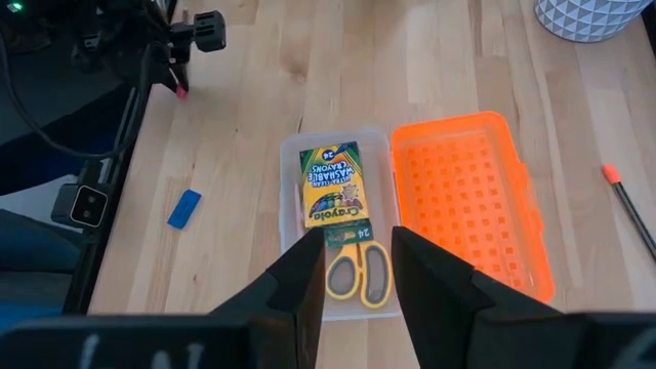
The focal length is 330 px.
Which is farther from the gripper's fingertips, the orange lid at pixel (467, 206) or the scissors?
the orange lid
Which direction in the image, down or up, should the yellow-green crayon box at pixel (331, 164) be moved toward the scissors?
down
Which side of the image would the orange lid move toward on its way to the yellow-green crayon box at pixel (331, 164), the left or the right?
left
